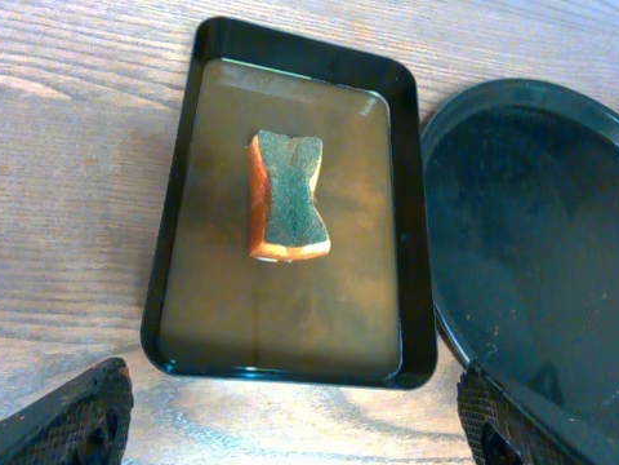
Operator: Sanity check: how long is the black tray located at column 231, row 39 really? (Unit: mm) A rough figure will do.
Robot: 271 millimeters
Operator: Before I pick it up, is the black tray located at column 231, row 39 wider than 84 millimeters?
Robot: yes
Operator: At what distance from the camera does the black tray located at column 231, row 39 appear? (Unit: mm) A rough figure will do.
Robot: 347 millimeters
